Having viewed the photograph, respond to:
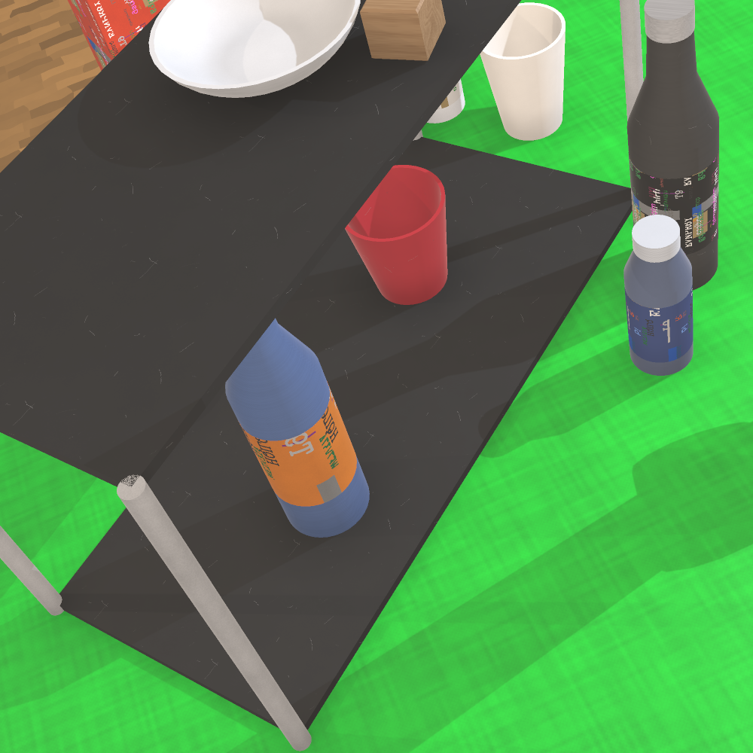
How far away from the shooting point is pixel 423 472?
2.752ft

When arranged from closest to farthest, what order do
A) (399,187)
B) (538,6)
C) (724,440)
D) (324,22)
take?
(324,22) → (724,440) → (399,187) → (538,6)

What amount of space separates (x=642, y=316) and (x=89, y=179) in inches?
14.67

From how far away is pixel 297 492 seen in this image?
2.559 ft

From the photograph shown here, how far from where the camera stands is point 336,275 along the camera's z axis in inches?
38.35

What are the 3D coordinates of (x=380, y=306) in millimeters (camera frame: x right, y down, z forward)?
(3, -55, 943)

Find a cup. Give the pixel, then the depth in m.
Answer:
[531, 75], 0.971 m

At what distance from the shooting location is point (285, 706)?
0.698 m

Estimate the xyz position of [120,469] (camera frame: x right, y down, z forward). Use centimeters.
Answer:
(-11.2, 4.1, 53.2)

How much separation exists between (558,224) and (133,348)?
1.550ft

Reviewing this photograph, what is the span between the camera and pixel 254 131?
2.160ft

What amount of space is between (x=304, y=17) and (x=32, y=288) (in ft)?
0.750

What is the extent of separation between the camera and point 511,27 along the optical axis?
101.1 centimetres

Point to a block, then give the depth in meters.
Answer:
(402, 28), 0.650 meters

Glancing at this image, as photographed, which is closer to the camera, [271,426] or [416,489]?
[271,426]

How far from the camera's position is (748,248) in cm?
91.1

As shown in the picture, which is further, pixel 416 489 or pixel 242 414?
pixel 416 489

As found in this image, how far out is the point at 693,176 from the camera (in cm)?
81.0

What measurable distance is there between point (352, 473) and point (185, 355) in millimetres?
252
